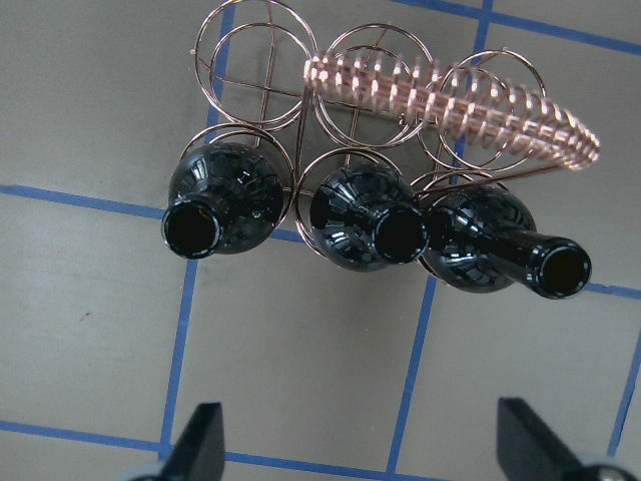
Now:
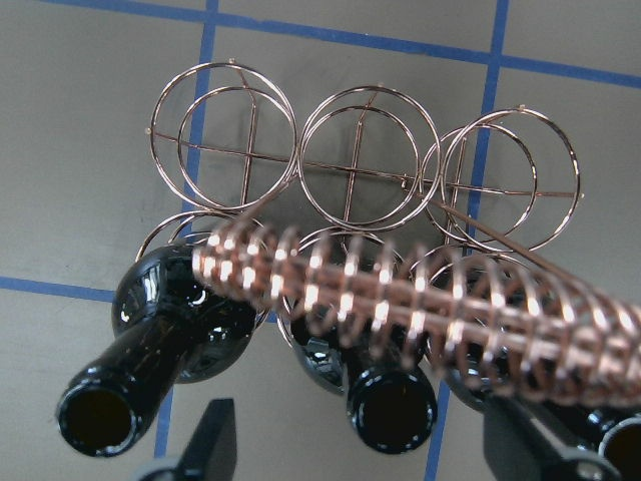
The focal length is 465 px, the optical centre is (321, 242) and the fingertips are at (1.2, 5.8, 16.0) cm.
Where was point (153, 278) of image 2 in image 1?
[201, 167]
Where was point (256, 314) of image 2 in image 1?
[281, 204]
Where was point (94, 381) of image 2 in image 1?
[186, 201]
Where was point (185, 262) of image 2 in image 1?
[227, 154]
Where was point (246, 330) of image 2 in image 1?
[275, 217]
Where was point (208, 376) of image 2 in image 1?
[239, 250]
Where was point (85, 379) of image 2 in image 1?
[178, 202]
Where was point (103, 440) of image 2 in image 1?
[193, 247]
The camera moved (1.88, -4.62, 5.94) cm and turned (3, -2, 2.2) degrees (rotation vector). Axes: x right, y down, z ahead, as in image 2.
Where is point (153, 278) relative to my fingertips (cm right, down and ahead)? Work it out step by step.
Match in image 1: (201, 167)
Lens distortion: small
With the camera's turn undone = (201, 167) rotated by (-3, 2, -2.2) degrees = (217, 197)
Shift in y = 197 - 278 = -81 px
Pixels from centre = 197 - 242 = -45 px
Depth = (focal length * move down - pixels from centre * move ahead) / shift = (465 * (-4.62) - (-45) * 5.94) / (-81) = (-2148.3 - (-267.3)) / (-81) = -1881 / (-81) = 23.2 cm
Right of the camera = (x - centre x) * depth / focal length = (153 - 321) * 23.2 / 465 = -8.4 cm
Down from the camera = (y - centre y) * depth / focal length = (278 - 242) * 23.2 / 465 = 1.8 cm
Offset = (right, down, depth) - fingertips = (-8.4, 1.8, 23.2) - (1.2, 5.8, 16.0) = (-9.6, -4.0, 7.2) cm
Would closing now pinch that exact spot? no
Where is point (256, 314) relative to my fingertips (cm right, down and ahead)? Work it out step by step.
Match in image 1: (281, 204)
Lens distortion: small
With the camera's turn undone = (281, 204) rotated by (-3, 2, -2.2) degrees = (296, 230)
Shift in y = 230 - 314 = -84 px
Pixels from centre = 230 - 242 = -12 px
Depth = (focal length * move down - pixels from centre * move ahead) / shift = (465 * (-4.62) - (-12) * 5.94) / (-84) = (-2148.3 - (-71.28)) / (-84) = -2077.02 / (-84) = 24.7 cm
Right of the camera = (x - centre x) * depth / focal length = (256 - 321) * 24.7 / 465 = -3.5 cm
Down from the camera = (y - centre y) * depth / focal length = (314 - 242) * 24.7 / 465 = 3.8 cm
Offset = (right, down, depth) - fingertips = (-3.5, 3.8, 24.7) - (1.2, 5.8, 16.0) = (-4.7, -2.0, 8.7) cm
Would closing now pinch that exact spot? no
